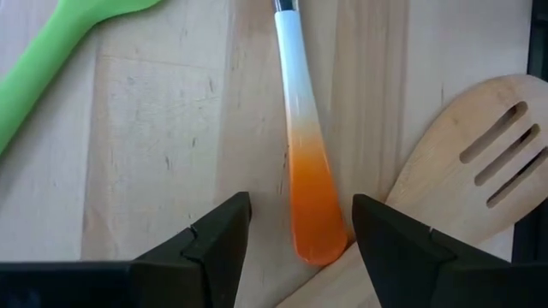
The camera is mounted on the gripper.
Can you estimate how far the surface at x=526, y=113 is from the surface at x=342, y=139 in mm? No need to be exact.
approx. 83mm
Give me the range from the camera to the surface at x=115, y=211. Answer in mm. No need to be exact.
approx. 104mm
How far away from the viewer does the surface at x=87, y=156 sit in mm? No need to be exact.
approx. 101mm
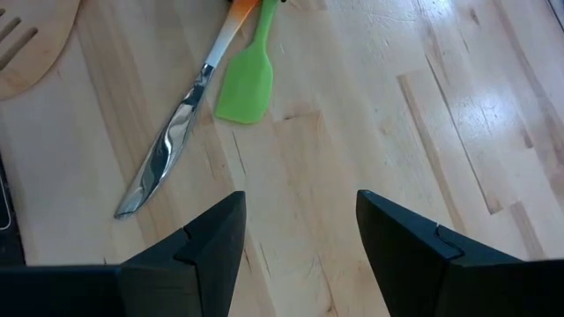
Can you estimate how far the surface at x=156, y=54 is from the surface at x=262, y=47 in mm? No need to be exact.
approx. 84mm
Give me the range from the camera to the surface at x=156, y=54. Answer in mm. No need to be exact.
approx. 223mm
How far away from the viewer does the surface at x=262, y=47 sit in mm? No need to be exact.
approx. 239mm
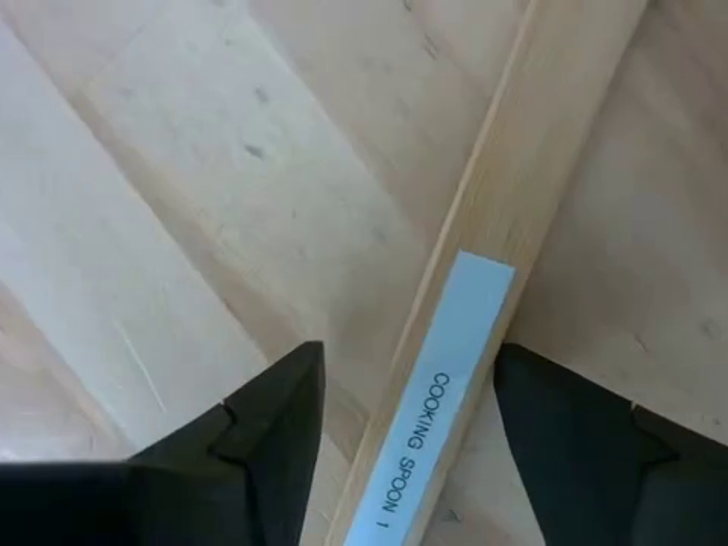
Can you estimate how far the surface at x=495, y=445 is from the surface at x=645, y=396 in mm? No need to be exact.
approx. 28mm
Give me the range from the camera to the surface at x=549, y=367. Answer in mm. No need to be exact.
approx. 83mm
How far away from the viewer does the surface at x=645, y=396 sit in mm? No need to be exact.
approx. 87mm
